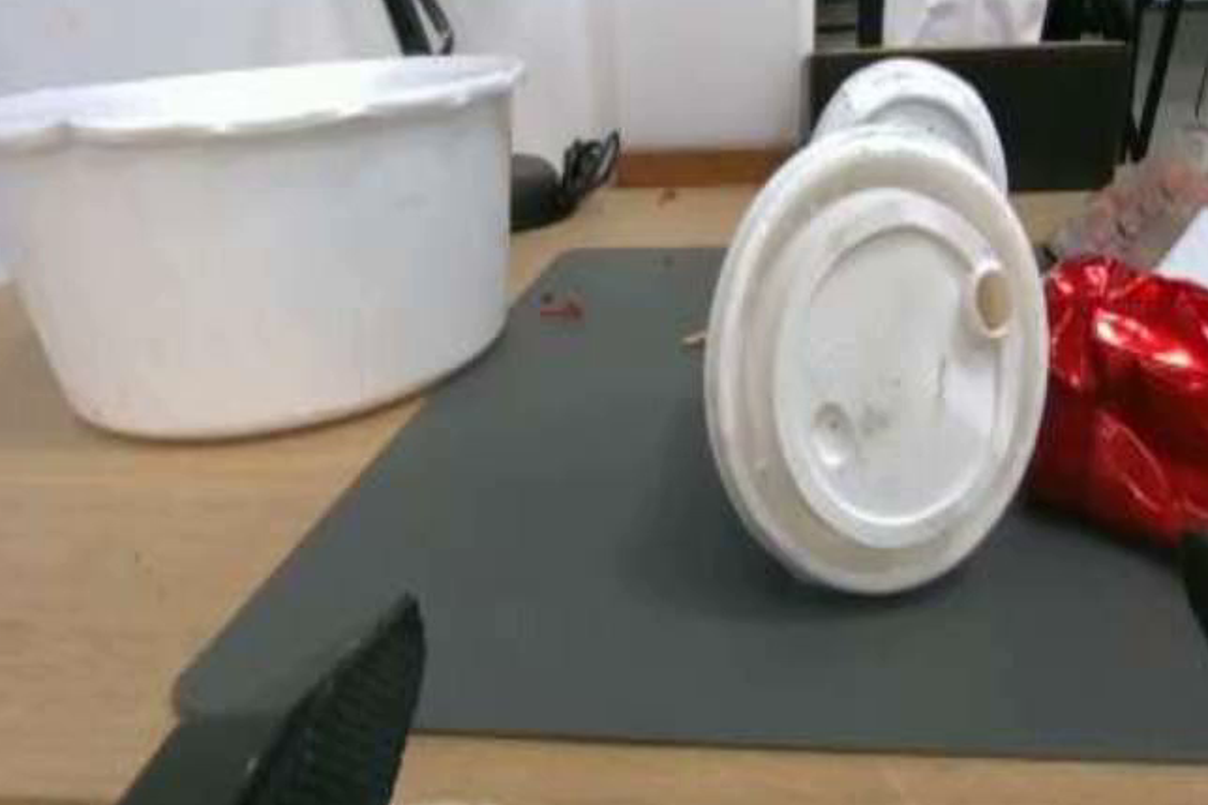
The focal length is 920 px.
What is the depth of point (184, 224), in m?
0.31
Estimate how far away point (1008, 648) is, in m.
0.22
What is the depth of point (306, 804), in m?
0.09
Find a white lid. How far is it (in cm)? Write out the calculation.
Pixel: (873, 387)
Edge pixels: (710, 327), (1043, 394)
Size in pixels = √((1043 - 710)² + (394 - 327)²) = 340 px
Real size ≈ 8.6 cm
Distance = focal length × real size / size in pixels = 920 × 8.6 / 340 = 23.3 cm
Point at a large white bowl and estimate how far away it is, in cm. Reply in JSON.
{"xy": [248, 252], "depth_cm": 32.3}
